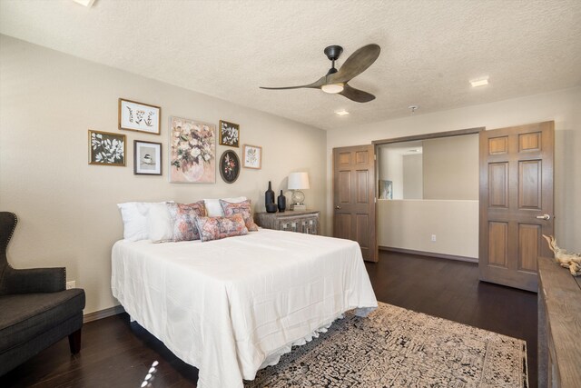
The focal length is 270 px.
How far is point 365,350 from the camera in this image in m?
2.09

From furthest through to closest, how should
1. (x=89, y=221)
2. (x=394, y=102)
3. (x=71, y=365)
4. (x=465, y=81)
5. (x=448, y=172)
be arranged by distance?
(x=448, y=172) → (x=394, y=102) → (x=465, y=81) → (x=89, y=221) → (x=71, y=365)

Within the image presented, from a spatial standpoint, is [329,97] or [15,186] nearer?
[15,186]

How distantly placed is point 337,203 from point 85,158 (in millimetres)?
4007

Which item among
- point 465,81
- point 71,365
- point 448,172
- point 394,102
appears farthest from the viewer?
point 448,172

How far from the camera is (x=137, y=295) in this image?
2.21 meters

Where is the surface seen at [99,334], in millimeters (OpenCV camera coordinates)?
(-1687, 1242, 2348)

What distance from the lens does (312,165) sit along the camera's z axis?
17.6 feet

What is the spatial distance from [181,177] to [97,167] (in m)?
0.85

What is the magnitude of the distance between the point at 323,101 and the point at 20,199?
349 cm

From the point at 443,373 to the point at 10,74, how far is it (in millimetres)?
4062

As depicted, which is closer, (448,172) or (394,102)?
(394,102)

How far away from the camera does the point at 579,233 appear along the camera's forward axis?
3258mm

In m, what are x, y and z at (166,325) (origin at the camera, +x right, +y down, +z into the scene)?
(-0.86, 0.92, 1.85)

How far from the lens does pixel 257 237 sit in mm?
2818

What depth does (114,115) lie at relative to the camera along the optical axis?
2770mm

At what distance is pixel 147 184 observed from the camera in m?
3.02

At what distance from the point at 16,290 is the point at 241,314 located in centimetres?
184

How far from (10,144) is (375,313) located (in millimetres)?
3636

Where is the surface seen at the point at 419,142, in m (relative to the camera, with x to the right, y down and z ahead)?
(3.18, -1.27, 6.54)

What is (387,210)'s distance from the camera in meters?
5.76

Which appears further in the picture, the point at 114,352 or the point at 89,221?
the point at 89,221

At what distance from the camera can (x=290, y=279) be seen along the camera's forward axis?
1848 mm
